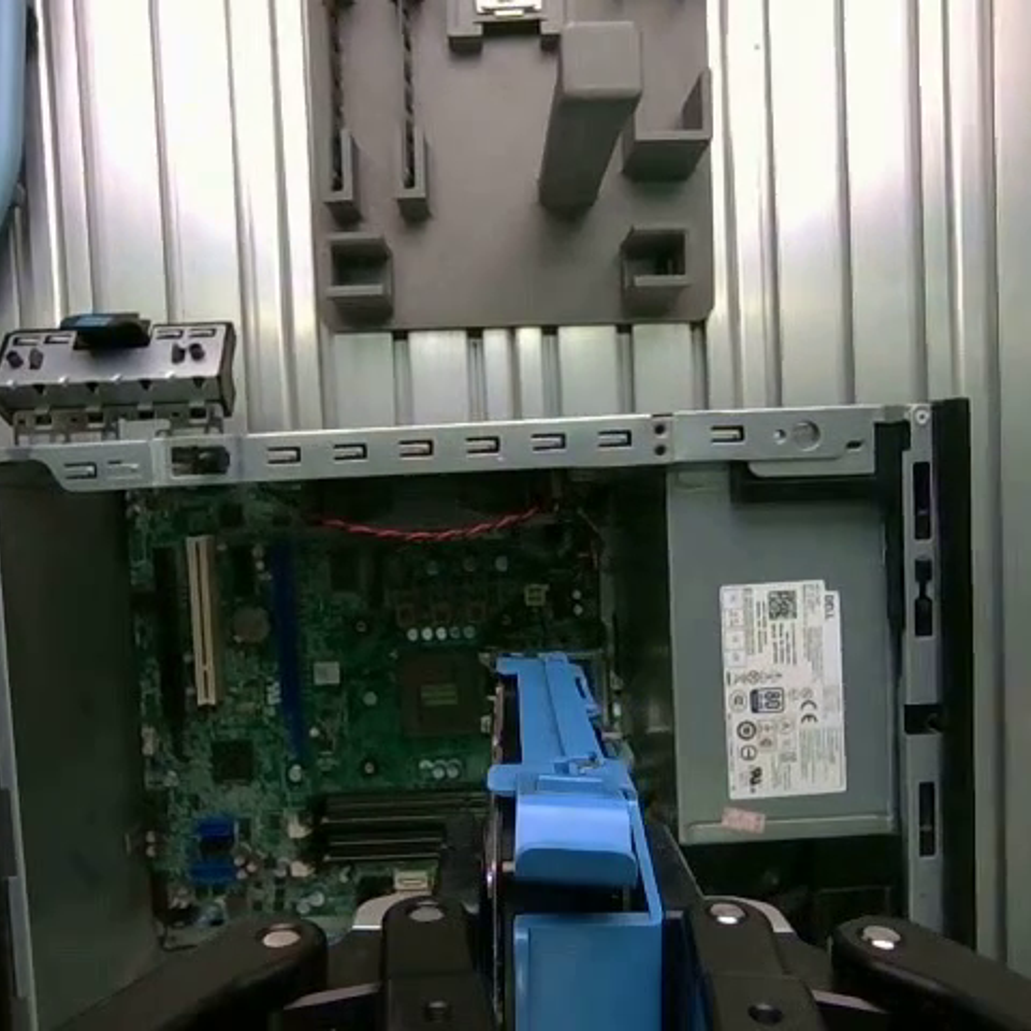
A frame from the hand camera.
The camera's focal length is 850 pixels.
[INFO] the white sticker at (780,628) width (real): 4.2 centimeters.
[INFO] length estimate for the white sticker at (780,628): 7.7 centimeters.
